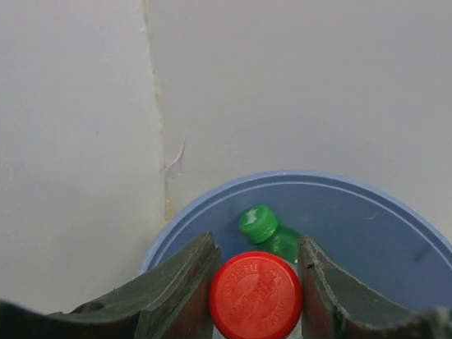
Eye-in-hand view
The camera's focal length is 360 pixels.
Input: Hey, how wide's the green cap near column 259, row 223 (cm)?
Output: 2.9
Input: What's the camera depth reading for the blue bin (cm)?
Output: 30.4
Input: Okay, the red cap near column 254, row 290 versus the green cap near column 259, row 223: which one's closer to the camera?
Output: red cap
